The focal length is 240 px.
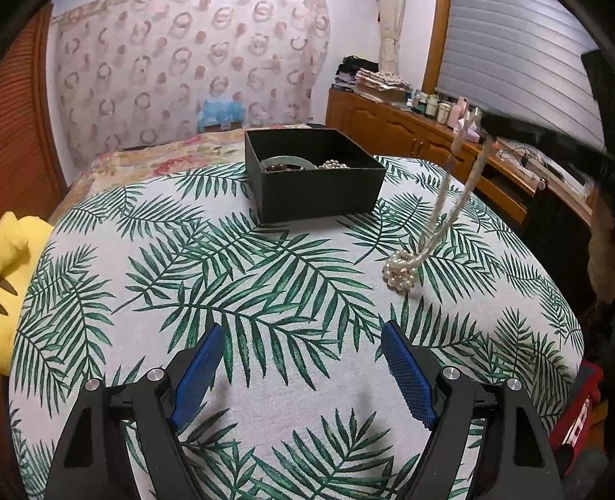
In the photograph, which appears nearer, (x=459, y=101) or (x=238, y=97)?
(x=459, y=101)

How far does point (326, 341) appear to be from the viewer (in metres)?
0.155

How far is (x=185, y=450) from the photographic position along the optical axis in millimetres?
89

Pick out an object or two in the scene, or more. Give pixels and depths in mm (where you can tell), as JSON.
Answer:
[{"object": "necklace", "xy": [402, 270]}, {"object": "palm-leaf cloth", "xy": [225, 277], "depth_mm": 184}, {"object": "black jewelry box", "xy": [316, 190], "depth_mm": 222}, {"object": "wooden cabinet", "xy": [403, 130], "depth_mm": 1359}]

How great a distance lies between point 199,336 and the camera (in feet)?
0.475

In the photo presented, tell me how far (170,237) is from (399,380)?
21.9 cm

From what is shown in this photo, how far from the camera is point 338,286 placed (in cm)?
19.1

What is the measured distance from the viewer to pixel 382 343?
0.112 m

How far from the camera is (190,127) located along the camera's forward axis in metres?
1.668

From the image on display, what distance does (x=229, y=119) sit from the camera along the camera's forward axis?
1.676m

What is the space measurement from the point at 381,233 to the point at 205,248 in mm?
174

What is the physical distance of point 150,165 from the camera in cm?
93.6

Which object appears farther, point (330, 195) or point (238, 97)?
point (238, 97)

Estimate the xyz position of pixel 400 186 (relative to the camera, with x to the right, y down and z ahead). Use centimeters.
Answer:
(13.5, -9.4, 33.1)

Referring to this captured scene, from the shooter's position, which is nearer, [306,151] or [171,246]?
[171,246]

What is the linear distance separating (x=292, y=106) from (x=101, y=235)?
2.095m

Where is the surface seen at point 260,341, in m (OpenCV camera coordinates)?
(-0.031, 0.060, 0.150)

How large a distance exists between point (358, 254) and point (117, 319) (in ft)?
0.702
